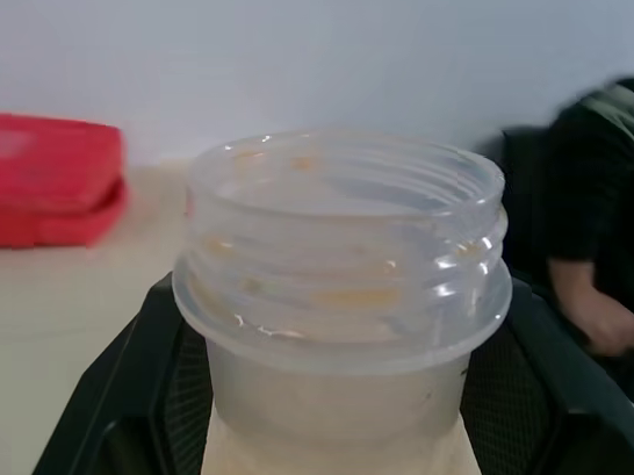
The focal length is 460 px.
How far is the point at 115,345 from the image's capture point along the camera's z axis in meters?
0.061

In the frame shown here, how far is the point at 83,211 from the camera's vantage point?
405 mm

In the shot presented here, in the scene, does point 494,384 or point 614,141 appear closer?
point 494,384

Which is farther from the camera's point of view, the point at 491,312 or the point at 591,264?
the point at 591,264

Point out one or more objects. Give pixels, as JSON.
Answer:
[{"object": "bottle", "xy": [344, 321]}]

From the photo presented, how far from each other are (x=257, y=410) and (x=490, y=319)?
1.46 inches

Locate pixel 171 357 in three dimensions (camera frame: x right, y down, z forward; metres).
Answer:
(-0.019, 0.016, 0.060)

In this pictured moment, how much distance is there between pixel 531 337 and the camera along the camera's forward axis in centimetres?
6.3

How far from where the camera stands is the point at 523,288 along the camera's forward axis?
0.071m

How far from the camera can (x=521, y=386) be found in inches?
2.44

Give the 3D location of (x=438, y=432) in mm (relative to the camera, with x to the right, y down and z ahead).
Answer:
(20, 33, 76)

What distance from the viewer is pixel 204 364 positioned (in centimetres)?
7.0

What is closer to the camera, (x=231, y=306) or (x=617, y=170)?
(x=231, y=306)

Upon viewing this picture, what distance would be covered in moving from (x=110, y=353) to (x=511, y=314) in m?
0.057

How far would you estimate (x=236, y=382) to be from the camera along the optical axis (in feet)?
0.219

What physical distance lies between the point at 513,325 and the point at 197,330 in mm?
45

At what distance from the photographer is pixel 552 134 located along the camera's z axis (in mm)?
776

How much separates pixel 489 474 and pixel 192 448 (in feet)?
0.149
